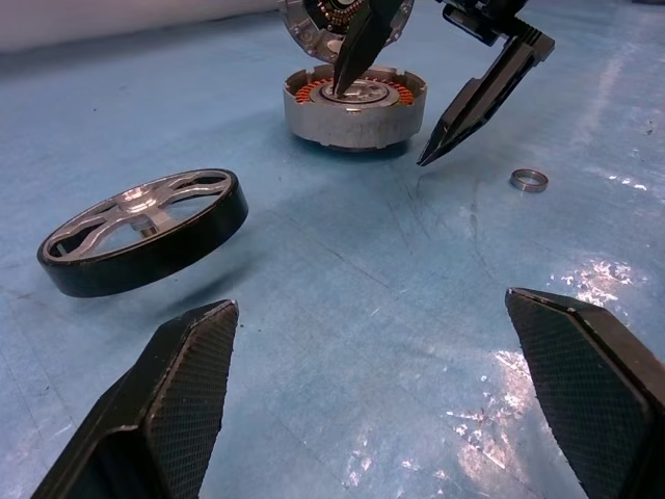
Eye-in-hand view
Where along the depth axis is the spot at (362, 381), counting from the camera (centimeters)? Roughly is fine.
15 cm
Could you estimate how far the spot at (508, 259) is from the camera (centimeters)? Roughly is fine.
20 cm
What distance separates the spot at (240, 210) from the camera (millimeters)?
177 mm
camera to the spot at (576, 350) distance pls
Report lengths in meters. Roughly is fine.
0.08 m
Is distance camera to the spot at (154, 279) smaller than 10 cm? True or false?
False
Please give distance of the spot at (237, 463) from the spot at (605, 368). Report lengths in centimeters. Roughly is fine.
10 cm
